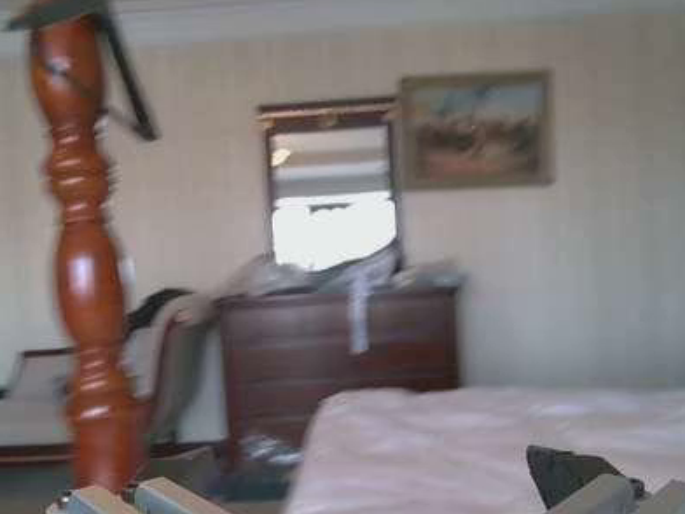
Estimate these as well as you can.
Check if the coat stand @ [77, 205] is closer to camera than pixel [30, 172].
Yes
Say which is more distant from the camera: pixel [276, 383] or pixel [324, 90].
Pixel [324, 90]
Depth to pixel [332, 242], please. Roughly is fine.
3.7 m
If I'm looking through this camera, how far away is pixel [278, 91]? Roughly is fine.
3.8 m
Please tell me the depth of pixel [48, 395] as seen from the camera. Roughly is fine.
3.6 m
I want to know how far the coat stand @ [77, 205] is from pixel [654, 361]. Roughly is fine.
3.6 m
